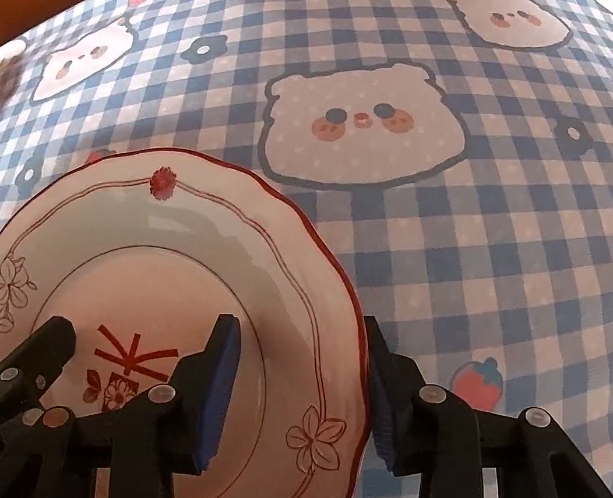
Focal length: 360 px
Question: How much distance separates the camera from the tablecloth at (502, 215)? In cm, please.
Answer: 14.4 centimeters.

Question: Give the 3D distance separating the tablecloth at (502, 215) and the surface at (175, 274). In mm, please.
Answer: 142 millimeters.

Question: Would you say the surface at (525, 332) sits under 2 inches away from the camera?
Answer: No.

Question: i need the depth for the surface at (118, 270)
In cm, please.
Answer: 13.6 centimeters.

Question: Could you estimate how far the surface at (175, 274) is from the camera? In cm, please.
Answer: 13.3 centimeters.

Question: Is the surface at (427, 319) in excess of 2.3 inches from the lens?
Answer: Yes.

